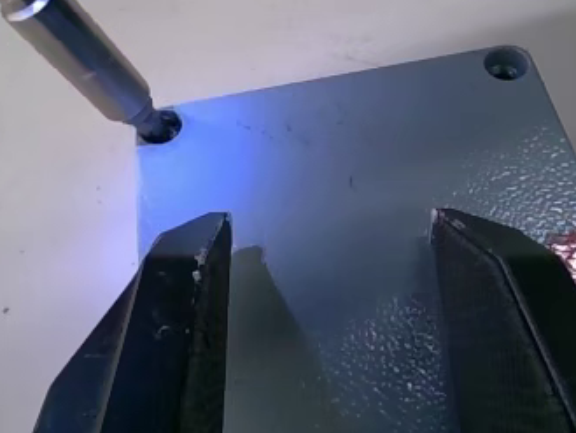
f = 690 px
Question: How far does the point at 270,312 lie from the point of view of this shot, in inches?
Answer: 3.9

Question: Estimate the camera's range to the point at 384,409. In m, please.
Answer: 0.092

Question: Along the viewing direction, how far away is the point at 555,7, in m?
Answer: 0.198

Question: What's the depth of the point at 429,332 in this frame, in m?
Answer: 0.096

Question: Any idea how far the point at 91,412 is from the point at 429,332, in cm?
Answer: 5.0

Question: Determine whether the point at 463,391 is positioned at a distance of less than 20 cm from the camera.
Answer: yes

